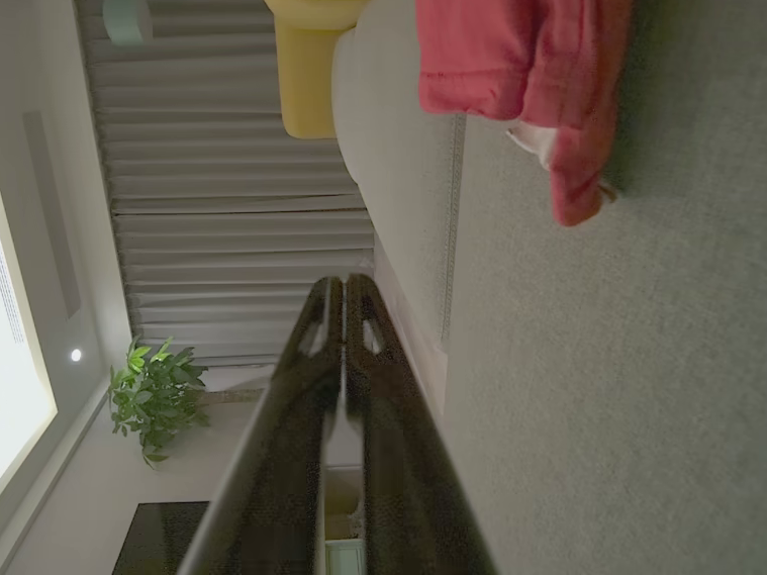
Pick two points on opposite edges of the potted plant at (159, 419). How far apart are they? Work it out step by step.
Physical size ≈ 73.9 cm
Edge pixels: (155, 351), (162, 459)
Size in the image = √((162 - 155)² + (459 - 351)²) = 108 px
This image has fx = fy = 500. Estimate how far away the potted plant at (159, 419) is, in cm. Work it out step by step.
Depth = focal length · physical size / size in the image = 500 · 73.9 / 108 = 342.1 cm
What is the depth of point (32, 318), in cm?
332.4
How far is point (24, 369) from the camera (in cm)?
334.4
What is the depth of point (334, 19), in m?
1.92
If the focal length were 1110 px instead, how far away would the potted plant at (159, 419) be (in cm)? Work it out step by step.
Depth = focal length · physical size / size in the image = 1110 · 73.9 / 108 = 759.5 cm
